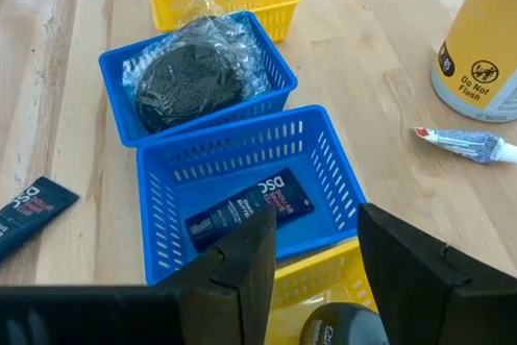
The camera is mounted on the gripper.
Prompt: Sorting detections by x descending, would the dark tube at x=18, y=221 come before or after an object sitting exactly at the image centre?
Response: after

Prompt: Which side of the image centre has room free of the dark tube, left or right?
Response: right

